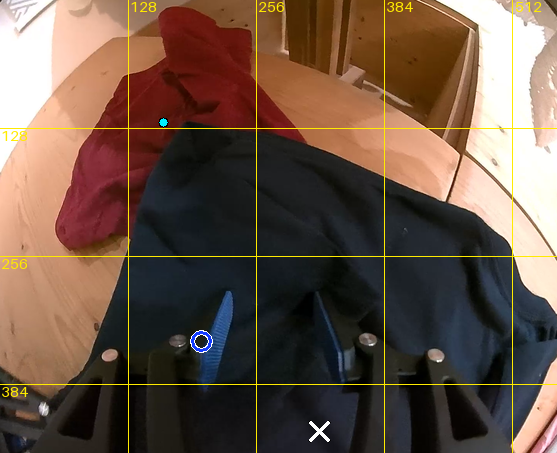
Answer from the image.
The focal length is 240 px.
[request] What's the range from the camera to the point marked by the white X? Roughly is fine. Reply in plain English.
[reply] Close to 0.09 metres.
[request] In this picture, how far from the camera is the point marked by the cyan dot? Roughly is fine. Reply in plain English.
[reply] Around 0.16 metres.
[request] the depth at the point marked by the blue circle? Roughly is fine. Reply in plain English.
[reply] 0.07 metres or so.
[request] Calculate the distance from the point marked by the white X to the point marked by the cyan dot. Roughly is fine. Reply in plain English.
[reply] My estimate is 0.24 metres.
